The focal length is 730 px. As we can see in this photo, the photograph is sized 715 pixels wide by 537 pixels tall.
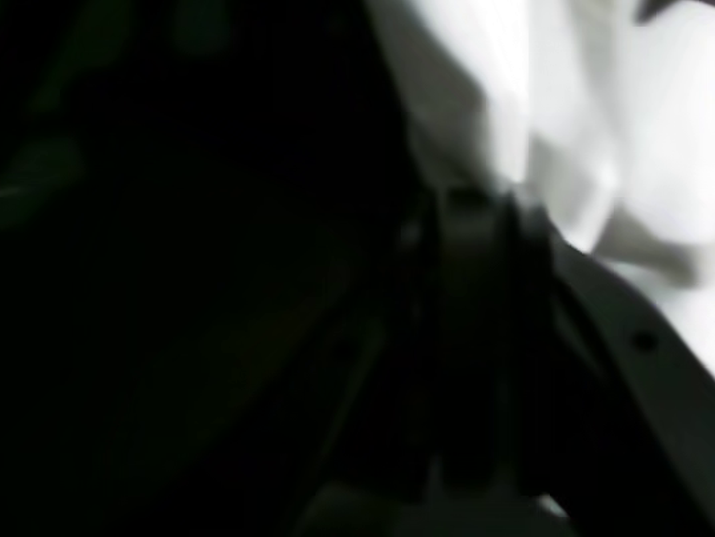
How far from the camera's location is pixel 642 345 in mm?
79

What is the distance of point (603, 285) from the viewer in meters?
0.09

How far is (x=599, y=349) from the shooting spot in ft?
0.26

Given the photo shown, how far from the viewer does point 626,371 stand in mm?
72

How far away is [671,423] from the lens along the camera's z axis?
6.5cm

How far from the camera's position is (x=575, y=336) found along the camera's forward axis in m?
0.08

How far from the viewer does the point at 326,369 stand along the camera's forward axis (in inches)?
3.19

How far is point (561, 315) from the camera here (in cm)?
8.7

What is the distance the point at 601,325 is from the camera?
0.08 m

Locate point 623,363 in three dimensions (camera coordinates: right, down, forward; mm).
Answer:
(28, 10, 74)
